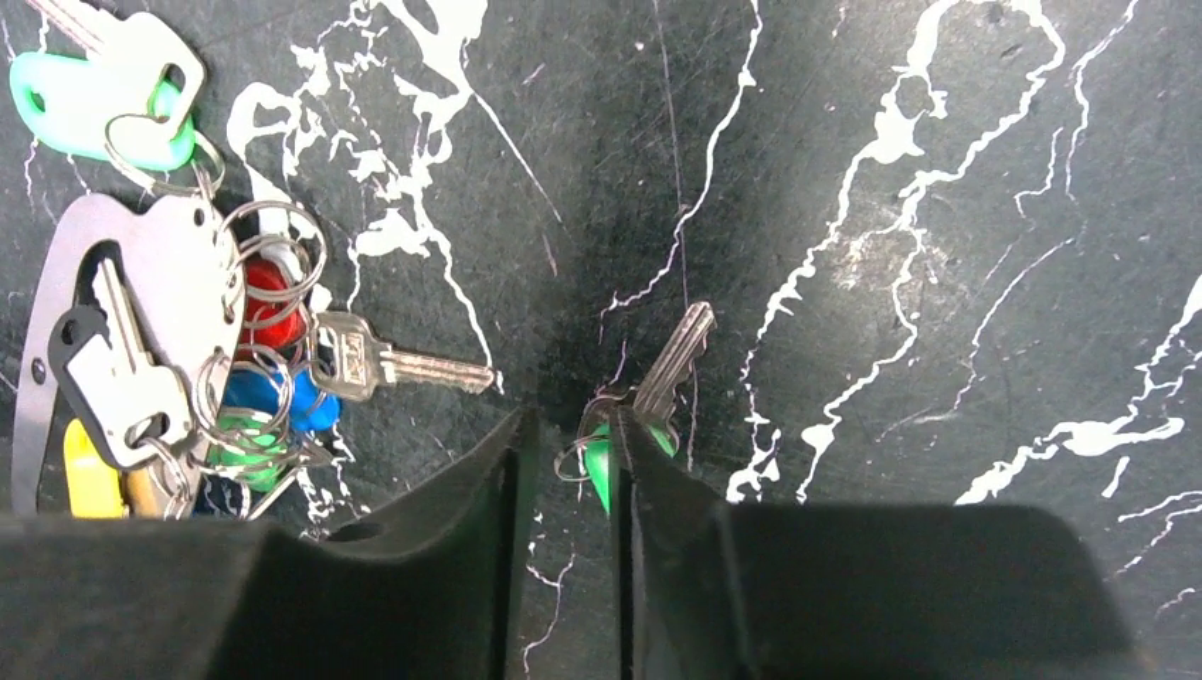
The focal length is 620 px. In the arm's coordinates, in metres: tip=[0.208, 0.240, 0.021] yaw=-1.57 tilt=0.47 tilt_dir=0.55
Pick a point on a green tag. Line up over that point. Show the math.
Green tag: pixel (72, 92)
Spot straight below the gripper: (579, 400)
Offset right in the image ≈ -0.120 m
Offset up in the image ≈ 0.071 m
Image right, in the arm's axes = (cos(yaw), sin(yaw)) = (cos(-1.57), sin(-1.57)) = (0.001, -1.000)
Image up, in the arm's axes = (-sin(yaw), cos(yaw)) = (1.000, 0.001)
Move = offset right × image right + offset up × image up = -0.120 × (0.001, -1.000) + 0.071 × (1.000, 0.001) = (0.071, 0.120) m
Goal = tip + move = (0.208, 0.240) + (0.071, 0.120) = (0.279, 0.360) m
Length of the move = √(0.071² + 0.120²) = 0.139 m
Lined up already (within 0.02 m)? 0.139 ≥ 0.02, so no
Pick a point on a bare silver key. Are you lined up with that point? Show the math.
Bare silver key: pixel (373, 364)
Spot straight below the gripper: (579, 400)
Offset right in the image ≈ -0.057 m
Offset up in the image ≈ 0.003 m
Image right, in the arm's axes = (cos(yaw), sin(yaw)) = (cos(-1.57), sin(-1.57)) = (0.001, -1.000)
Image up, in the arm's axes = (-sin(yaw), cos(yaw)) = (1.000, 0.001)
Move = offset right × image right + offset up × image up = -0.057 × (0.001, -1.000) + 0.003 × (1.000, 0.001) = (0.003, 0.057) m
Goal = tip + move = (0.208, 0.240) + (0.003, 0.057) = (0.211, 0.297) m
Length of the move = √(0.003² + 0.057²) = 0.057 m
Lined up (within 0.02 m)? 0.057 ≥ 0.02, so no
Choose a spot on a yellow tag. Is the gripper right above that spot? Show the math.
Yellow tag: pixel (94, 480)
Spot straight below the gripper: (579, 400)
Offset right in the image ≈ -0.126 m
Offset up in the image ≈ -0.024 m
Image right, in the arm's axes = (cos(yaw), sin(yaw)) = (cos(-1.57), sin(-1.57)) = (0.001, -1.000)
Image up, in the arm's axes = (-sin(yaw), cos(yaw)) = (1.000, 0.001)
Move = offset right × image right + offset up × image up = -0.126 × (0.001, -1.000) + (-0.024) × (1.000, 0.001) = (-0.024, 0.126) m
Goal = tip + move = (0.208, 0.240) + (-0.024, 0.126) = (0.184, 0.366) m
Length of the move = √((-0.024)² + 0.126²) = 0.128 m
Lined up (within 0.02 m)? 0.128 ≥ 0.02, so no
